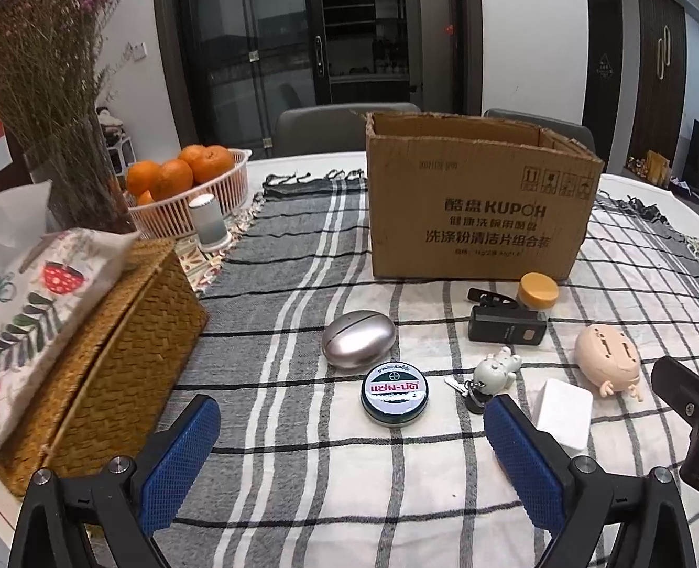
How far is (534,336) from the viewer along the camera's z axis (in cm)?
24.6

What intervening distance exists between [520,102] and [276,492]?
1705mm

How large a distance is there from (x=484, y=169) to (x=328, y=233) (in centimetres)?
22.7

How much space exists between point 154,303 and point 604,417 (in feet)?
1.25

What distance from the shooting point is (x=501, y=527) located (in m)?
0.14

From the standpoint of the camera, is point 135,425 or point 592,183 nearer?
point 135,425

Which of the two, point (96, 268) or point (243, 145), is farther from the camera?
point (243, 145)

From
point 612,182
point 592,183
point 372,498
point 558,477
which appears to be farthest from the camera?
point 612,182

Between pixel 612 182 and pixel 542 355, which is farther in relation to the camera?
pixel 612 182

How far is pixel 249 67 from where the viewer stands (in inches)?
51.73

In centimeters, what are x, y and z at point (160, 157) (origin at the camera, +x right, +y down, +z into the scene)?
(-107.4, -74.0, 151.0)

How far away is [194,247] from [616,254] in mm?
627

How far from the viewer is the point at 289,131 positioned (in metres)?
0.72

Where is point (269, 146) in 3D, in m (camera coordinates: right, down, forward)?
(-0.430, -0.747, 1.601)

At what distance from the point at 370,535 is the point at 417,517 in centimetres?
3.1

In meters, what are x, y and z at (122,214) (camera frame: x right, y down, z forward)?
(-0.310, -0.101, 0.356)

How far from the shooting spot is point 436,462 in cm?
18.7

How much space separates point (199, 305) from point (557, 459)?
313 mm

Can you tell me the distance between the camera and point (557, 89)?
112.8 cm

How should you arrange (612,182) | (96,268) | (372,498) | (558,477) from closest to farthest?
(558,477)
(372,498)
(96,268)
(612,182)

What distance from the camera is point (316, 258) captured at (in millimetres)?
378

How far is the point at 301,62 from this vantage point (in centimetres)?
129.7

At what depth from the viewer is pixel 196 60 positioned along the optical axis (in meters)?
1.27
